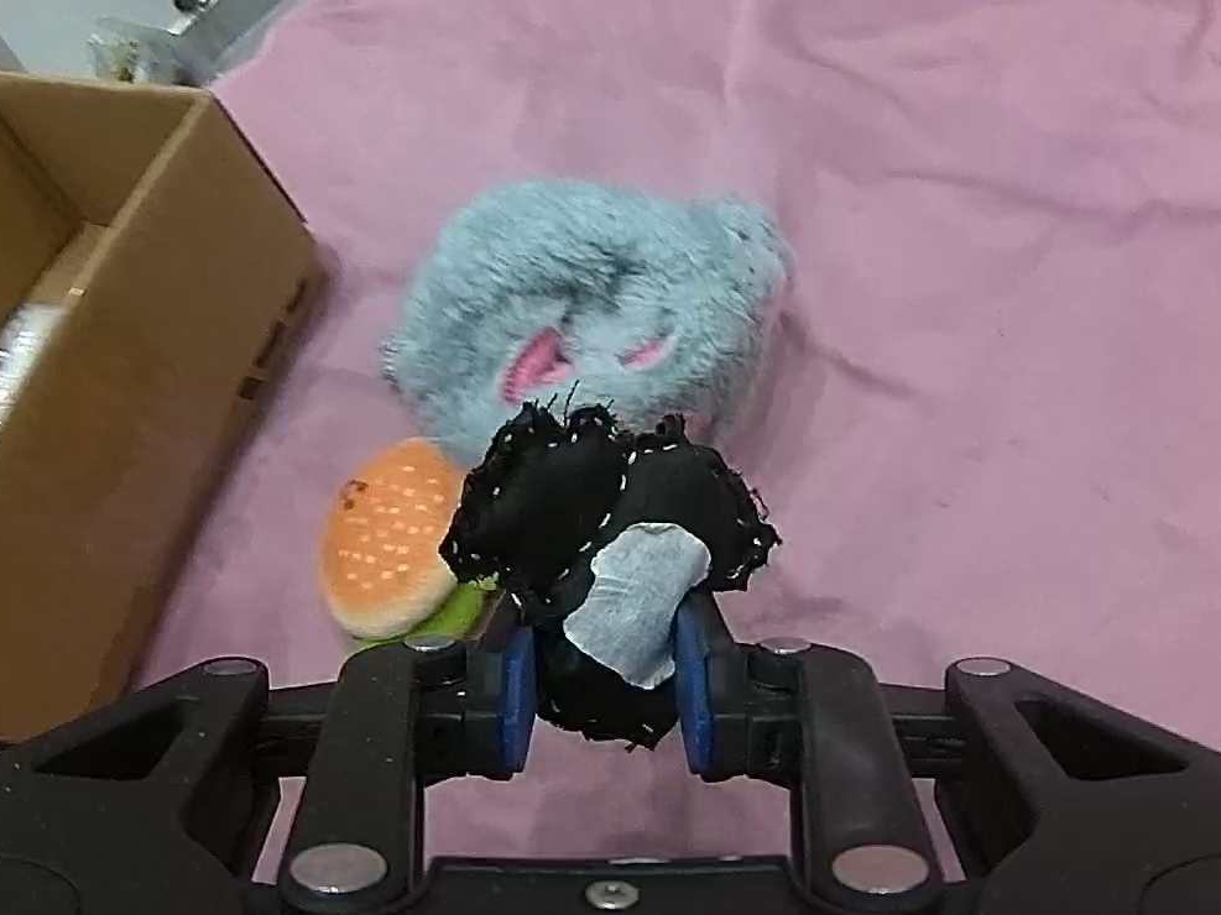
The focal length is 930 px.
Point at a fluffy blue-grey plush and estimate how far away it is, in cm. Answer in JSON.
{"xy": [636, 304], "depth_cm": 20.4}
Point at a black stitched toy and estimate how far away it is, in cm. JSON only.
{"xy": [595, 522], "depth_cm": 12.3}
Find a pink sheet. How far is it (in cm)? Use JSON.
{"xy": [1158, 142], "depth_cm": 25.2}
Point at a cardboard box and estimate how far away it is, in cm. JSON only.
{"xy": [93, 560], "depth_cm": 22.9}
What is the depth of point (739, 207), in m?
0.222
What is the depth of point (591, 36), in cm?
34.6
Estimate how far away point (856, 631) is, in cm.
20.5
